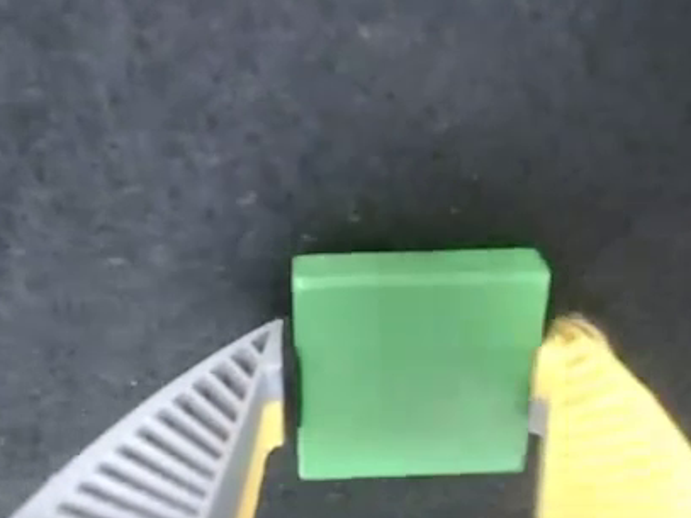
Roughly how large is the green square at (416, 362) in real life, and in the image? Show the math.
True span ≈ 3.3 cm
Edges: (297, 367), (533, 359)
Span in the image = √((533 − 297)² + (367 − 359)²) = 236 px
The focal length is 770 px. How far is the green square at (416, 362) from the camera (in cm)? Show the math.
Distance = focal length × true span ÷ span in the image = 770 × 3.3 ÷ 236 = 10.8 cm
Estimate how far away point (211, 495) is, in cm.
8.8
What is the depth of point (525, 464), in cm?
12.4
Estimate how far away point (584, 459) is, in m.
0.092
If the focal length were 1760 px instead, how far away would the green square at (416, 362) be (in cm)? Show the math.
Distance = focal length × true span ÷ span in the image = 1760 × 3.3 ÷ 236 = 24.6 cm
